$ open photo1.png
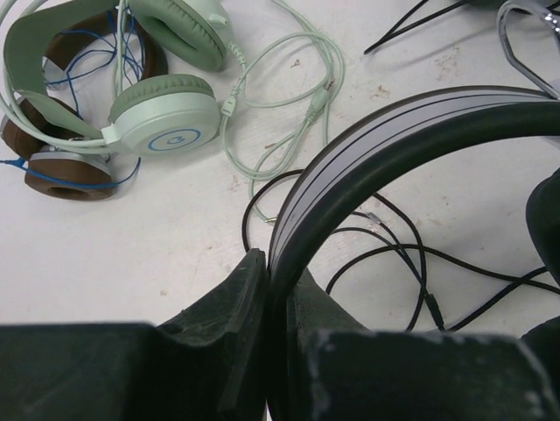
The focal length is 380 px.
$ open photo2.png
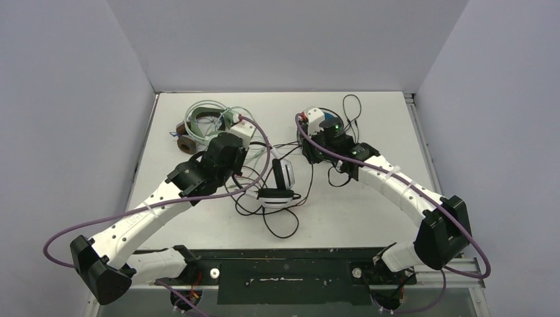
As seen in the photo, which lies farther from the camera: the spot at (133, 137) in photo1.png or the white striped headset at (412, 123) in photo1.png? spot at (133, 137) in photo1.png
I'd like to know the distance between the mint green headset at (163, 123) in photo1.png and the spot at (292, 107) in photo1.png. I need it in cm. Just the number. 13.6
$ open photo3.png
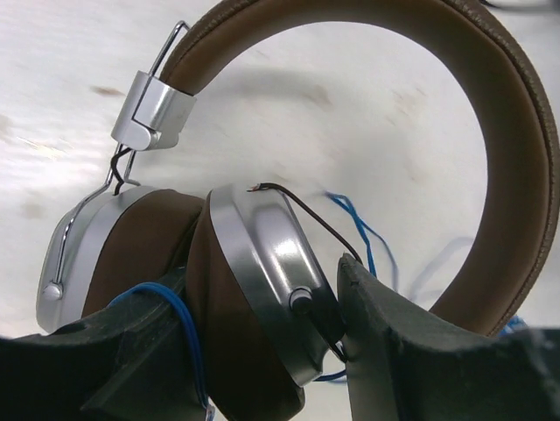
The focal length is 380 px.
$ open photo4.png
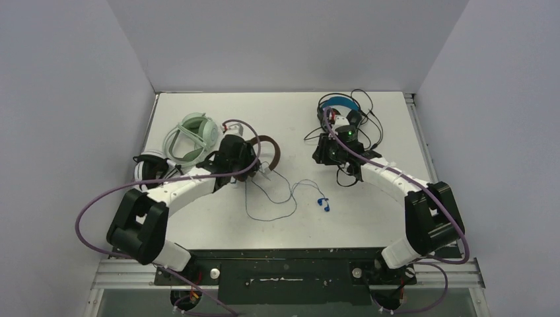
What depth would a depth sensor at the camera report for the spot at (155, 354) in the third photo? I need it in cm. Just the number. 7.6
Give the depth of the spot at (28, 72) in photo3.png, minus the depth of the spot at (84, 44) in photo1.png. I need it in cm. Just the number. -27.6
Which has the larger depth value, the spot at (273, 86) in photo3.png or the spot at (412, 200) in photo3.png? spot at (412, 200) in photo3.png
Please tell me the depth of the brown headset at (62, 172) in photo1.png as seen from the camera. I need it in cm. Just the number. 37.7
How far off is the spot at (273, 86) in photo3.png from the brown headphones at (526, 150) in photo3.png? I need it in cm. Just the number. 14.7
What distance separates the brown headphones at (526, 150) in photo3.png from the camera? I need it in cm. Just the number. 12.3
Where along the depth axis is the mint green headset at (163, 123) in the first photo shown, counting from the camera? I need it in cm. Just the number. 33.3
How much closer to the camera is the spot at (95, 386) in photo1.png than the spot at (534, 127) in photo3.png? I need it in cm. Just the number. 8.8
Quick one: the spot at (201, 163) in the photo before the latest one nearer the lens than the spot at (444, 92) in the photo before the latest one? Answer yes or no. Yes
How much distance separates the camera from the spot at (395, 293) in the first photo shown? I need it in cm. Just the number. 35.2
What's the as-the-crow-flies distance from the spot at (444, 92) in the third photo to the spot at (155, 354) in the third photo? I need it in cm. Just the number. 27.3
